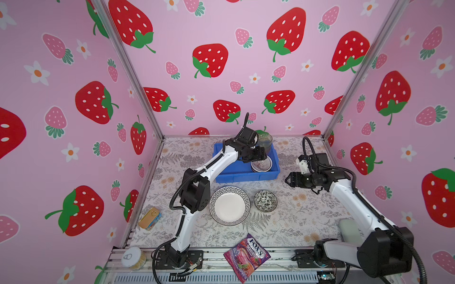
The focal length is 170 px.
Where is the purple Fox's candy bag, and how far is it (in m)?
(247, 255), 0.751 m
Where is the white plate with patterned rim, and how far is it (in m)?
(229, 205), 0.895 m
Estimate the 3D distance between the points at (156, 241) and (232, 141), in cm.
59.3
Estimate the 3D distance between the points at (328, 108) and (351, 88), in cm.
16.2
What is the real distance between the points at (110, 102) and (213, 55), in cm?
52.8
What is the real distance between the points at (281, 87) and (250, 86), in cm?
17.6
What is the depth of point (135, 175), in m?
0.993
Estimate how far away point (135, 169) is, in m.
0.994
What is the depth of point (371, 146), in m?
0.857
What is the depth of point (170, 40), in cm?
81.1
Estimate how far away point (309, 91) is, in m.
1.018
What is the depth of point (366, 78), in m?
0.909
